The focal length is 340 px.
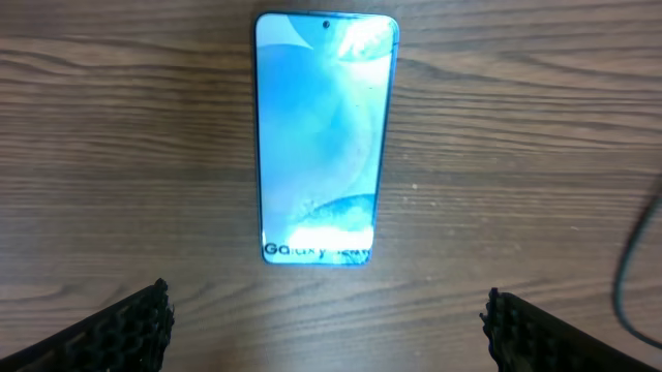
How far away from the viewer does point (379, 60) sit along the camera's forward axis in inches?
7.14

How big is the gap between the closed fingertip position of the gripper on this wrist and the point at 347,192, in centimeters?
12.2

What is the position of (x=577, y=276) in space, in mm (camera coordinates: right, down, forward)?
(196, 72, 265)

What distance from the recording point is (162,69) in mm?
185

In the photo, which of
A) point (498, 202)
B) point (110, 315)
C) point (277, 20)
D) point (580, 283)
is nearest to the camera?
point (110, 315)

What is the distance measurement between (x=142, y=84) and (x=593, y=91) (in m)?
0.266

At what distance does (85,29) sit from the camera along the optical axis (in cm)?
17.4

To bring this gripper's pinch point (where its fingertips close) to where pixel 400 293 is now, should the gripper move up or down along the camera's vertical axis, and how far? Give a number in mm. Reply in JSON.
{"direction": "down", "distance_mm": 50}

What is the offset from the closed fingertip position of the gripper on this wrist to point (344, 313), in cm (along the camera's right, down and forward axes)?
(1.1, 6.7, 17.2)

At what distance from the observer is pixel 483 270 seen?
25.6cm

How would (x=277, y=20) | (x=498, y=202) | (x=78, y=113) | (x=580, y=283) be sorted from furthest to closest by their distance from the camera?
(x=580, y=283) → (x=498, y=202) → (x=78, y=113) → (x=277, y=20)

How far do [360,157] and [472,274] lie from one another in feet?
0.445

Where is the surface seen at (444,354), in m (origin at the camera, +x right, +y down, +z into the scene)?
(0.099, 0.149, 0.295)

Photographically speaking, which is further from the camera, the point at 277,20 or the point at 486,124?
the point at 486,124

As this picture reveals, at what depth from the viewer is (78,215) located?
8.61 inches

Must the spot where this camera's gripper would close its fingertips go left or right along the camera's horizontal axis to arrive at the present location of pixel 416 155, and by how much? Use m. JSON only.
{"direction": "right", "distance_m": 0.054}

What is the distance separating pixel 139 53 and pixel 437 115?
17.2cm

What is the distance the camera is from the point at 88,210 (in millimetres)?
217

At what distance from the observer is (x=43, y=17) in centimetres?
17.1

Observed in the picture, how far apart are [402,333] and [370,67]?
0.706ft

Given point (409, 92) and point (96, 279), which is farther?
point (96, 279)

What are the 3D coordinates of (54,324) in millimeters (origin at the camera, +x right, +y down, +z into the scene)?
(-214, 106, 256)

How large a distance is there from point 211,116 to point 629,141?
0.875 feet

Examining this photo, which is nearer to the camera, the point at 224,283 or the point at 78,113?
the point at 78,113

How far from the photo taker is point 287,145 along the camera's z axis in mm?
198

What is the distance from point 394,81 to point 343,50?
0.036m

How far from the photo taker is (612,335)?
0.977 ft
